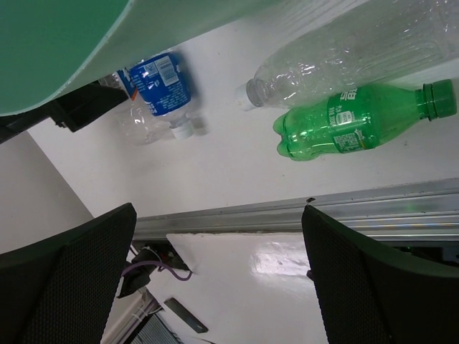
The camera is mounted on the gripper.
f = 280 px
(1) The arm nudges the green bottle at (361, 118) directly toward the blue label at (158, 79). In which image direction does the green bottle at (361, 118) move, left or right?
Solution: left
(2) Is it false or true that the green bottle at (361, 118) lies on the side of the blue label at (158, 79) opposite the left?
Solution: true
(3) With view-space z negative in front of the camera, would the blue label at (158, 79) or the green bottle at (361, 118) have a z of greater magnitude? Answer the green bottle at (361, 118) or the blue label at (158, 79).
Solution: the blue label
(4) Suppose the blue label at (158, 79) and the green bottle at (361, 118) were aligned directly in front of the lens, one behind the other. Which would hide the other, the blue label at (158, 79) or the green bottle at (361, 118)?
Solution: the green bottle
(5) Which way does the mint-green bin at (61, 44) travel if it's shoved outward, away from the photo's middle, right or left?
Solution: left
